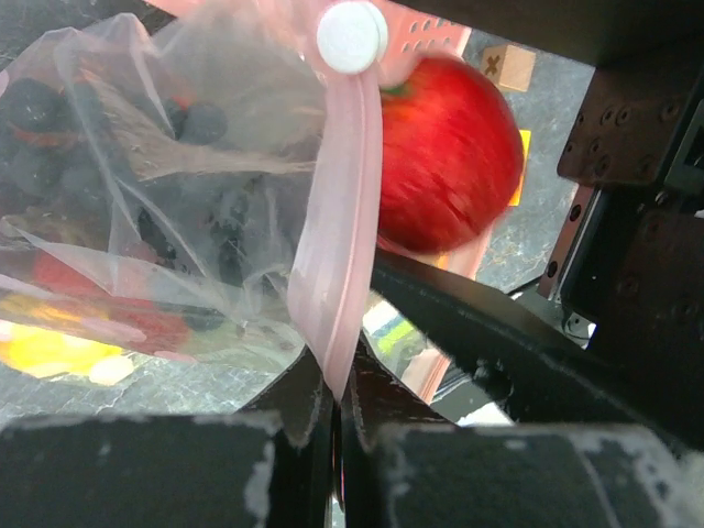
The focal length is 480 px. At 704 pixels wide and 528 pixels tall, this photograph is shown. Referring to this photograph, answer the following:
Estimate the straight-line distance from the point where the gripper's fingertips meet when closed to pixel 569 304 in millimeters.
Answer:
76

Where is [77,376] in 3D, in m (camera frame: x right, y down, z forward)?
(-0.197, 0.081, 0.336)

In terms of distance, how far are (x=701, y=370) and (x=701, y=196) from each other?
48 millimetres

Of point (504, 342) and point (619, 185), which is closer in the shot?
point (504, 342)

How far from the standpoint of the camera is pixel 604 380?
0.340 feet

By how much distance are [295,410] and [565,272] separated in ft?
0.37

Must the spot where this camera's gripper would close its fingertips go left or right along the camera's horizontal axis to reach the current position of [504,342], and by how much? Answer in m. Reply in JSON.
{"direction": "right", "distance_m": 0.040}

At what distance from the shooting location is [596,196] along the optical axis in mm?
151

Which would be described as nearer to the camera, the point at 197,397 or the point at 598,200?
the point at 598,200

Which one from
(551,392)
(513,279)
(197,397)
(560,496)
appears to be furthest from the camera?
(513,279)

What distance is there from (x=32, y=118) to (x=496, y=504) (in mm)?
319

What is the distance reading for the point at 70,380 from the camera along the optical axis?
337 millimetres

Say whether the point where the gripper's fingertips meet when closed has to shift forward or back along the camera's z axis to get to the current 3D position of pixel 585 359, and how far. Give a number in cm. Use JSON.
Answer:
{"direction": "back", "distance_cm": 3.6}

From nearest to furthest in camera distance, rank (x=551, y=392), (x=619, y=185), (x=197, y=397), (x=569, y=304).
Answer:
(x=551, y=392), (x=619, y=185), (x=569, y=304), (x=197, y=397)

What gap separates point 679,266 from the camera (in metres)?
0.11

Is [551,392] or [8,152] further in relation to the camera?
[8,152]

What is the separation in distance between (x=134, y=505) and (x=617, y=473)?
3.1 cm

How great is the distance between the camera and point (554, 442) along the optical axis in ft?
0.11

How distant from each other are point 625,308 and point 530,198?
0.37 m

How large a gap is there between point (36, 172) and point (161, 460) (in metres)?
0.29

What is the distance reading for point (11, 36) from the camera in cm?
26.8

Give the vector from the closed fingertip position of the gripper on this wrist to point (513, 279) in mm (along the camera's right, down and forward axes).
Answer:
(169, -3, 339)

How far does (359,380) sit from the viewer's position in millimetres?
93

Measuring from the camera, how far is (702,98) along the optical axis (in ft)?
0.38

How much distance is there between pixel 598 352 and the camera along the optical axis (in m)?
0.12

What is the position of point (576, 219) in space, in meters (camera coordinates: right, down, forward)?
(0.074, -0.015, 0.157)

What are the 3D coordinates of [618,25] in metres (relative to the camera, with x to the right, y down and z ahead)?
(0.071, -0.063, 0.126)
